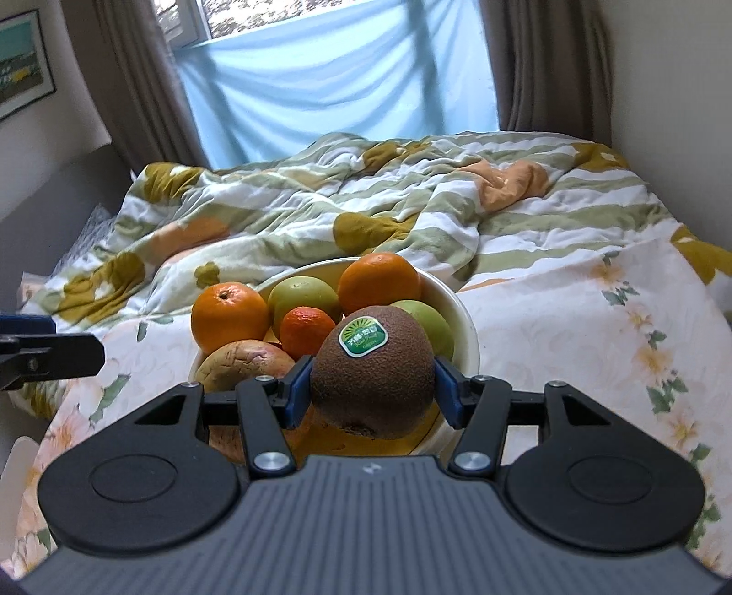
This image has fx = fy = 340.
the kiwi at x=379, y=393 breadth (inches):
1.7
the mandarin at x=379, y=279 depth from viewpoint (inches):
8.7
